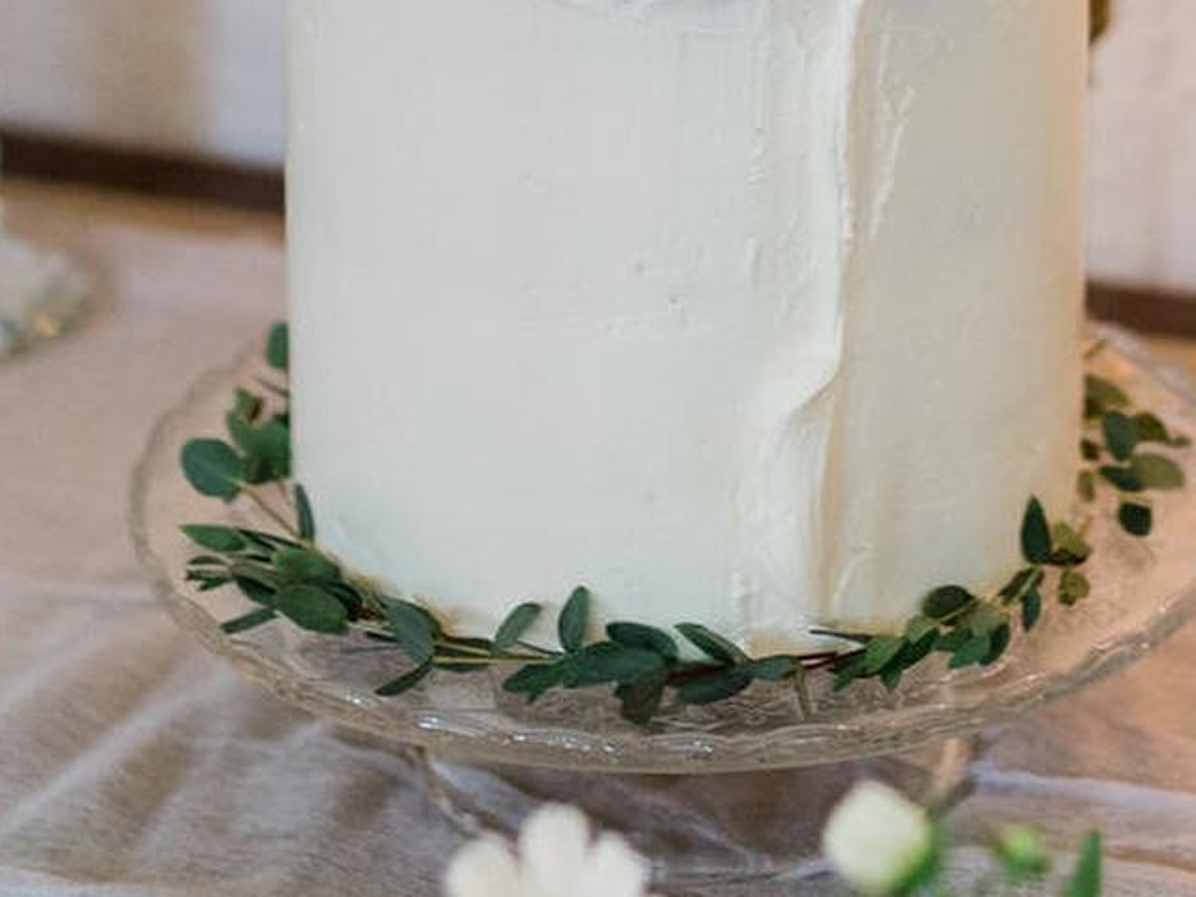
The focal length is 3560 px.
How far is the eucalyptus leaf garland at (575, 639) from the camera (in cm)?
77.5
